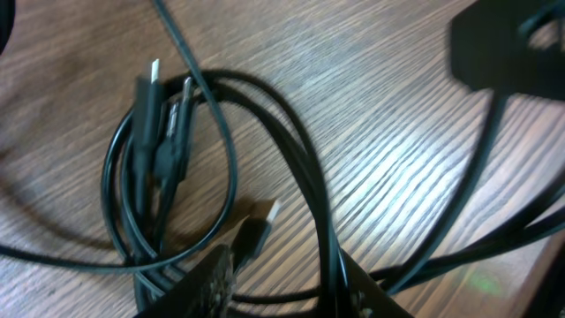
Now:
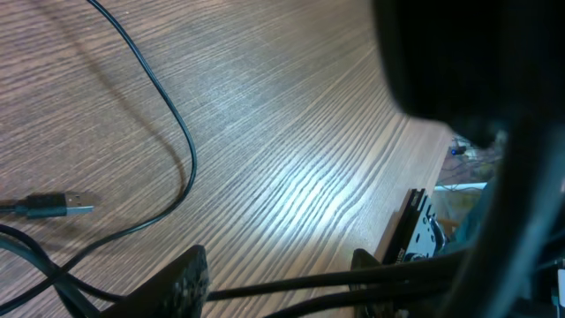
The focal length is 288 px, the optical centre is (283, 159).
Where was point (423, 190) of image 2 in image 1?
out of view
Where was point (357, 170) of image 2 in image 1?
[506, 161]
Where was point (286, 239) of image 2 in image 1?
[389, 261]
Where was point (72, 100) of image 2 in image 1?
[62, 29]
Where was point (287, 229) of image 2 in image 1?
[391, 245]
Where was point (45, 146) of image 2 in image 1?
[17, 101]
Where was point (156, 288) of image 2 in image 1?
on the gripper
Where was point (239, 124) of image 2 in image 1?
[327, 78]
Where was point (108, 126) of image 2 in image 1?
[117, 74]
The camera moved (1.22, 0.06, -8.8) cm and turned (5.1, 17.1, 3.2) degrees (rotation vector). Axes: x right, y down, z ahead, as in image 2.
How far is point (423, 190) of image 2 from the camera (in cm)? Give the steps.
Match in image 1: out of view, so can't triangulate
Estimated depth ≈ 44.5 cm
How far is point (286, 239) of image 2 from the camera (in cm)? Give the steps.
Match in image 1: (389, 261)
Lens distortion: small
With the camera's turn undone = (389, 261) rotated by (-5.1, -17.1, -3.2) degrees = (307, 280)
Shift in y = 280 - 239 = 41 px
Pixels from centre = 280 - 159 = 121 px
Depth = (focal length · move down - pixels from centre · move ahead) / shift = (288 · 0.06 - 121 · (-8.8)) / 41 = (17.28 - (-1064.8)) / 41 = 1082.08 / 41 = 26.4 cm
